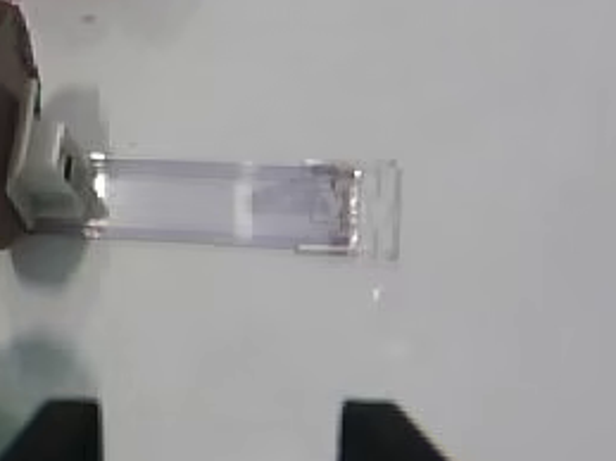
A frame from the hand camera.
The camera is separated from the surface at <422, 100> by 459 mm.
The surface at <248, 43> lies at roughly 473 mm from the camera.
From the viewpoint of this photo, the surface at <105, 386> is 413 mm away.
The photo places the surface at <610, 321> at a depth of 418 mm.
The surface at <200, 379> and the surface at <610, 321> sit about 146 mm from each other.
The camera is separated from the surface at <362, 141> by 452 mm.
